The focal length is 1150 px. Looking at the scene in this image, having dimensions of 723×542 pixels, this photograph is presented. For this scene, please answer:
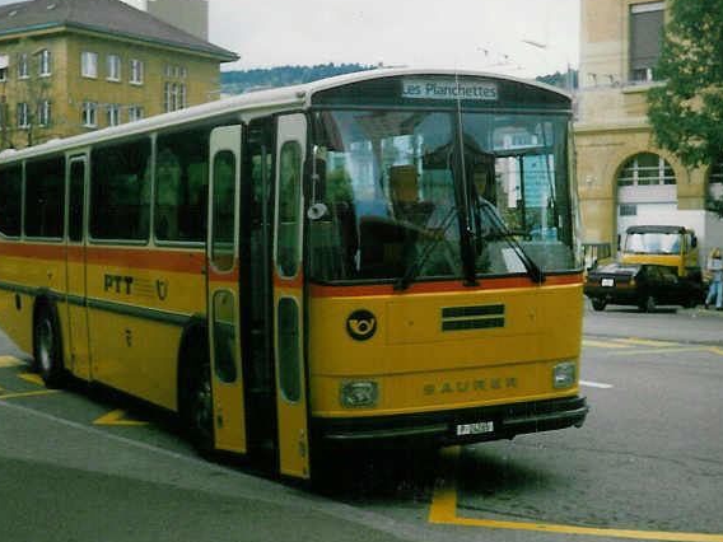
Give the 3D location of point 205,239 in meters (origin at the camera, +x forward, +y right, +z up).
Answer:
(8.63, -1.18, 0.24)

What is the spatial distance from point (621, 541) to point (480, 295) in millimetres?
1823

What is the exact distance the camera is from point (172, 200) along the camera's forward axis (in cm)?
941

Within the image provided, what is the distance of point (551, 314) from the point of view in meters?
7.84

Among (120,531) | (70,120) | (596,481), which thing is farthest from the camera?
(70,120)

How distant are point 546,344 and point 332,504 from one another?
1807 mm

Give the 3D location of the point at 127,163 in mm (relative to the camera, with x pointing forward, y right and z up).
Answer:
(10607, -2177, 1002)

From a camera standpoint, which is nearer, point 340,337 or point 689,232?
point 340,337

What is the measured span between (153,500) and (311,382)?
131cm

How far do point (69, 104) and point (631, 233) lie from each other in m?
16.6

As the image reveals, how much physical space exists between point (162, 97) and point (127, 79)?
2.73m

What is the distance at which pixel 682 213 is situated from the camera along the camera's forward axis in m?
35.1

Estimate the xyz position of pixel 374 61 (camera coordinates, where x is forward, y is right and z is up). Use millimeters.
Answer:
(8734, 102, 1600)

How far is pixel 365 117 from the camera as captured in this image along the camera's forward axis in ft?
24.3

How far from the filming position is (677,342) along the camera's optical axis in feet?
62.2

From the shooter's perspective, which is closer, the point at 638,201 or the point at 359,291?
the point at 359,291

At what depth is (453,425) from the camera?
7476mm

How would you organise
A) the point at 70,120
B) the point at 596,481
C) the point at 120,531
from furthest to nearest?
the point at 70,120
the point at 596,481
the point at 120,531

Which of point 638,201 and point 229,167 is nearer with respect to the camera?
point 229,167

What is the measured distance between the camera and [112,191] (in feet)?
36.0

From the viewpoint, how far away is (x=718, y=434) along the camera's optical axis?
9.94 metres

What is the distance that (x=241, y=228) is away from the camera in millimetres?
7959

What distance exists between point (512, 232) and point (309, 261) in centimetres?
145
